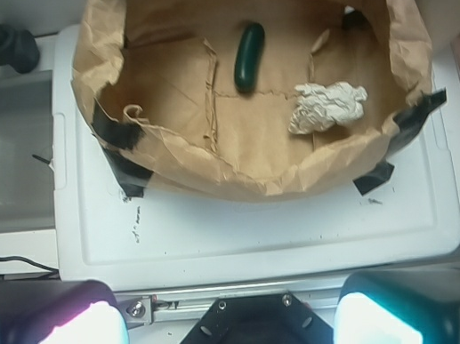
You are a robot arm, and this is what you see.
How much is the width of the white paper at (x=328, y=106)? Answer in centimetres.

About 3.4 centimetres.

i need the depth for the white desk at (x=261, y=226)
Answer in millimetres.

About 281 millimetres.

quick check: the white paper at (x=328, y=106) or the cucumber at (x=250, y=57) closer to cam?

The white paper.

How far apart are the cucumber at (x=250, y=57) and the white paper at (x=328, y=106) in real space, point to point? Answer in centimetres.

About 9.6 centimetres.

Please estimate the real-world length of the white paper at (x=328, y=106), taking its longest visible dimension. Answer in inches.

About 2.2 inches.

